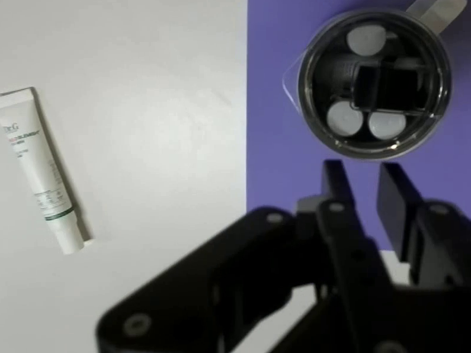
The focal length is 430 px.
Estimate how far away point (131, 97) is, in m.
0.35
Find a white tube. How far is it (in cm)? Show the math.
Pixel: (38, 170)
Opposite edges: (8, 94), (82, 247)
Apparent size = sqrt((82 - 8)^2 + (247 - 94)^2) = 170 px
True size: about 14.2 cm
Distance from the camera = focal length * true size / apparent size = 430 * 14.2 / 170 = 35.9 cm
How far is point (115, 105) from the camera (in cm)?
35.5
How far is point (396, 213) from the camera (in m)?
0.15
